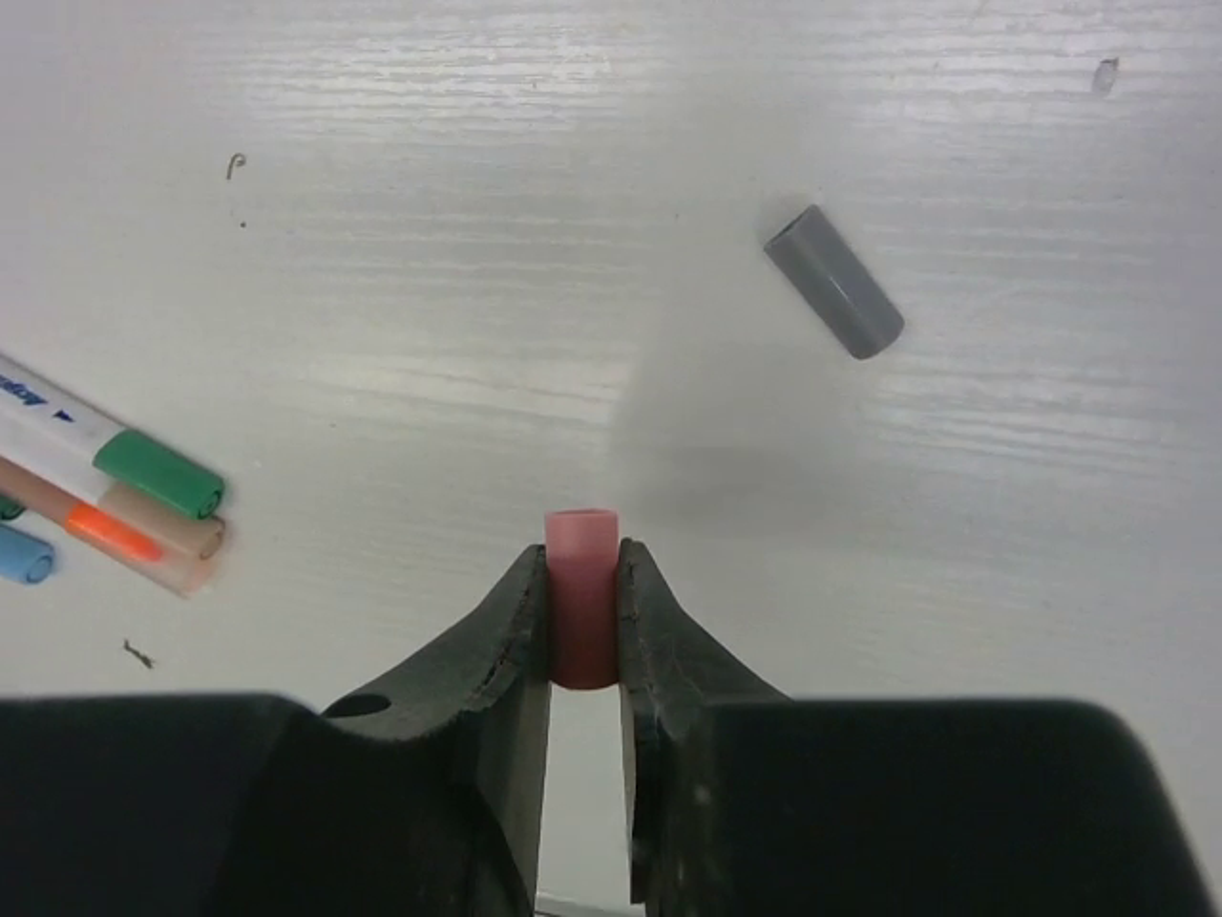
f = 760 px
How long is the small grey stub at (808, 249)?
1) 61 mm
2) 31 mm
2)

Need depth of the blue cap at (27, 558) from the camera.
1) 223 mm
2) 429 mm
1)

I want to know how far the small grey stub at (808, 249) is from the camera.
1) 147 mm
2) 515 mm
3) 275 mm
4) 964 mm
1)

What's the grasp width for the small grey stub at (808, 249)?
13 mm

